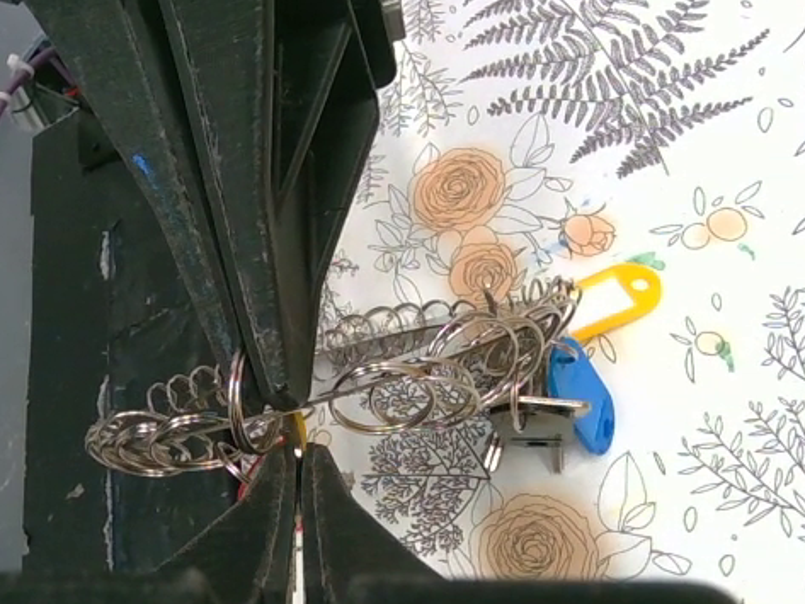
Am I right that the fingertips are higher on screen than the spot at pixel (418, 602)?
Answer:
Yes.
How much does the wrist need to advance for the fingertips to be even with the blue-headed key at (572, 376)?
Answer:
0.06 m.
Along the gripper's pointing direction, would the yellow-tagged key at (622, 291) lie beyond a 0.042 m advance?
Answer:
Yes.
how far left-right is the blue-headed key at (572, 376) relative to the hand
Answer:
Right by 0.09 m.
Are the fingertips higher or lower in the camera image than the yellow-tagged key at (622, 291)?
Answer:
Lower.
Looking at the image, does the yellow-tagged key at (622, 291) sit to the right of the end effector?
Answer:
Yes.
